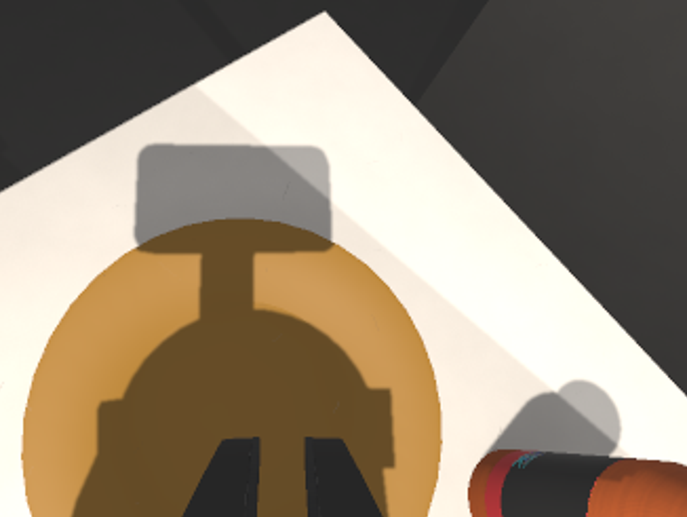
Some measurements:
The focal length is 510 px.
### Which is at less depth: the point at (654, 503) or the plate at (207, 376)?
point at (654, 503)

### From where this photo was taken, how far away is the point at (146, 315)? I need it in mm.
218

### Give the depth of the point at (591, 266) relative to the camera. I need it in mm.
741

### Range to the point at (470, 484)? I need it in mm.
244

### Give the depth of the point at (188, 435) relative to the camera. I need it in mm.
214

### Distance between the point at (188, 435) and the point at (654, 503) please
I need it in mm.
163

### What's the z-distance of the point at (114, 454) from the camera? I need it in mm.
201

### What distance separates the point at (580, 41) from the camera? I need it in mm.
554

